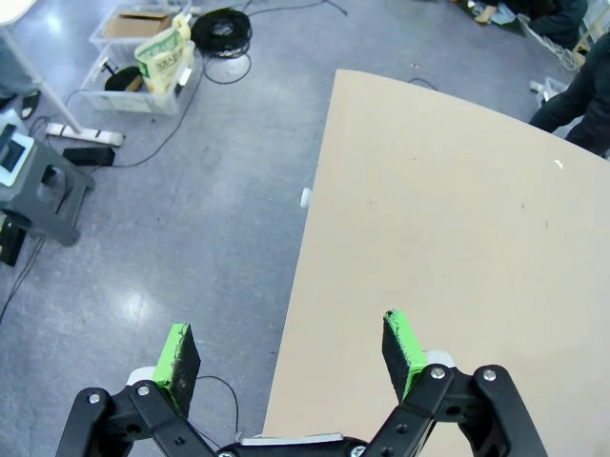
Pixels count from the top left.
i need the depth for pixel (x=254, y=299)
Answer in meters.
around 1.309 m
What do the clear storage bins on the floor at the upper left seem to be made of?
They seem to be made of translucent plastic.
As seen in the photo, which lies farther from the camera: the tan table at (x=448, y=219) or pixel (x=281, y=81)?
pixel (x=281, y=81)
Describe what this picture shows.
A two-fingered gripper with green-edged black pads is held above a tan tabletop and a grey floor, with storage bins, coiled black cable and a grey stool to the left and people in dark clothing at the upper right.
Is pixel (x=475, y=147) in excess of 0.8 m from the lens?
no
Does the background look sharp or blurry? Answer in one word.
Blurry
